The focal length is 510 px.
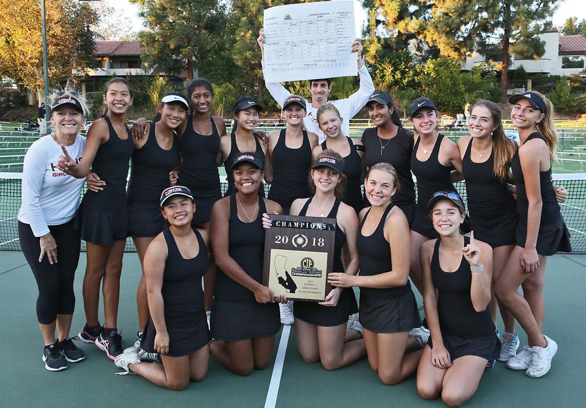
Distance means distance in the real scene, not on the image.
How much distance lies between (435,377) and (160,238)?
7.16ft

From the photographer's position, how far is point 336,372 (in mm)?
3949

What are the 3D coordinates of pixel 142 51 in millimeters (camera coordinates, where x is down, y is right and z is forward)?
(-11358, -11176, 37844)

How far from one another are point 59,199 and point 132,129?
2.65 feet

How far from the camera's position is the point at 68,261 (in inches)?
159

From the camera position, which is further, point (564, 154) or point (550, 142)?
point (564, 154)

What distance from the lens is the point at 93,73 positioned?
153ft

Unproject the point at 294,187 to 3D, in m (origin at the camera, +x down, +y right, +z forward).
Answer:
(-0.15, 0.02, 4.65)

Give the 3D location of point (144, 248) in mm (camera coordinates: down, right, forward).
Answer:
(378, -1257, 4297)

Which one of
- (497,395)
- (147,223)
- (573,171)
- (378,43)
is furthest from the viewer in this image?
(378,43)

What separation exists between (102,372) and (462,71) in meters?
41.5

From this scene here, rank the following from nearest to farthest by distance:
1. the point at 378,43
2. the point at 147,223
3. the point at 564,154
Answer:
the point at 147,223 < the point at 564,154 < the point at 378,43

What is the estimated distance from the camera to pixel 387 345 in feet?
12.3

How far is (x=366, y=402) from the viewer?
3.51 meters

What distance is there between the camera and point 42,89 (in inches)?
1405

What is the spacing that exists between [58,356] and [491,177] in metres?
3.68

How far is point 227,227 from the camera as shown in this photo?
393 centimetres

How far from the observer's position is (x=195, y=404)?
11.5ft

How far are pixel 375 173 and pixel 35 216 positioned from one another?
2.55 m

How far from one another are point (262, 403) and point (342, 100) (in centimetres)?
342

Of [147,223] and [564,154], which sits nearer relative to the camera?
[147,223]

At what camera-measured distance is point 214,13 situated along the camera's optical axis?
37844mm
